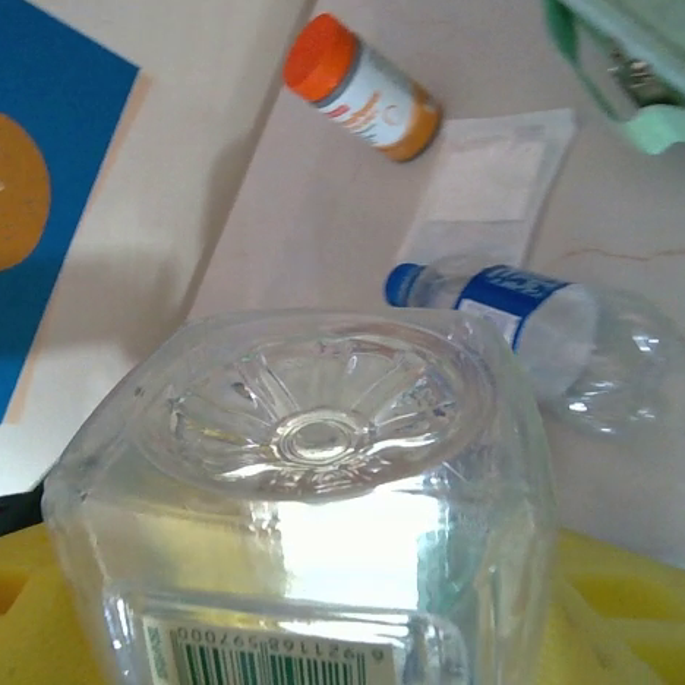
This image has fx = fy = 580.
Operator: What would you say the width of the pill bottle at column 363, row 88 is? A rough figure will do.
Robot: 0.05 m
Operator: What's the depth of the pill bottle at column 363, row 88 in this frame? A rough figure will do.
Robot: 0.37 m
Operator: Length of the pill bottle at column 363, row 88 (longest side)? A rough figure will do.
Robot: 0.12 m
